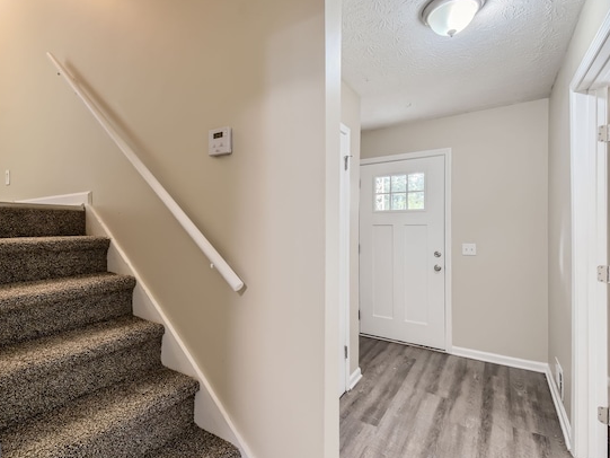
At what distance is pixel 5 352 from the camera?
112 centimetres

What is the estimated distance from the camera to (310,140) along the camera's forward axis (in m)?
1.06

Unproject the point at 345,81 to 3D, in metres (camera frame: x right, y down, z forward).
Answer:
(0.31, -1.14, 2.42)

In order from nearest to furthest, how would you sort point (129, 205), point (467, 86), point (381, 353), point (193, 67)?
point (193, 67) < point (129, 205) < point (467, 86) < point (381, 353)

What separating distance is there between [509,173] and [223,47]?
9.02ft

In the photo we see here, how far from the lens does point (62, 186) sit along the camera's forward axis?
6.58 feet

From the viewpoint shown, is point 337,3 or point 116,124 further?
point 116,124

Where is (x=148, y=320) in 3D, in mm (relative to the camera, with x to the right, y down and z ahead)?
(-776, 453, 1505)

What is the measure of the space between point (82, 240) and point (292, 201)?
1.26 metres

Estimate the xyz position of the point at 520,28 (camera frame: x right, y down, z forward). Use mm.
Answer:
(1207, -1127, 1808)

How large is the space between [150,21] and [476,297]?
3317 millimetres

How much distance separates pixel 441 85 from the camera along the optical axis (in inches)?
98.7

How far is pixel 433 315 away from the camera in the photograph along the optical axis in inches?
128

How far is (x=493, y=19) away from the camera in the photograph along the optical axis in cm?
173

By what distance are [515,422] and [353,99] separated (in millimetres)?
2558

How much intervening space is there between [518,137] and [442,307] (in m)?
1.73

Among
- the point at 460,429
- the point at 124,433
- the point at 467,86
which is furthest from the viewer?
the point at 467,86

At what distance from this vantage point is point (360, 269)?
3641mm

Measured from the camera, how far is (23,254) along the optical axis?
1.43 meters

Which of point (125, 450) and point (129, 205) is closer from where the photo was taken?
point (125, 450)

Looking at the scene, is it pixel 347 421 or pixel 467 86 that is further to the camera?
pixel 467 86

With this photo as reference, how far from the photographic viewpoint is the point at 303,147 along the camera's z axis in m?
1.07

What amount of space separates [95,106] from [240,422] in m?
1.79
